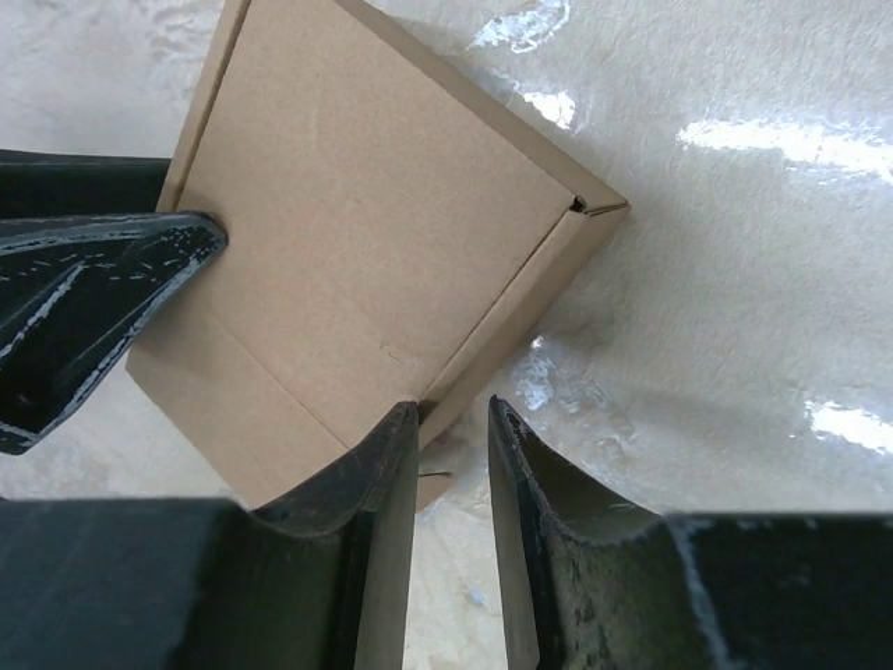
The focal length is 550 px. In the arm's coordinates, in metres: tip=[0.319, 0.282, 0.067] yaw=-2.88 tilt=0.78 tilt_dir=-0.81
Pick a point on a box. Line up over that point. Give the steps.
Box: at (408, 226)
Where the gripper would land: (469, 398)
Gap right in the image ≈ -0.009 m
Gap up in the image ≈ 0.049 m
Image right, in the arm's axes = (cos(yaw), sin(yaw)) = (cos(-2.88), sin(-2.88)) = (-0.966, -0.259)
Image up, in the arm's axes = (-sin(yaw), cos(yaw)) = (0.259, -0.966)
Move = gap right × image right + gap up × image up = -0.009 × (-0.966, -0.259) + 0.049 × (0.259, -0.966) = (0.021, -0.045) m
Target = tip + move = (0.319, 0.282) + (0.021, -0.045) = (0.340, 0.237) m
Distance to move = √(0.021² + (-0.045)²) = 0.050 m
Lined up to begin with (within 0.02 m)? 0.050 ≥ 0.02, so no
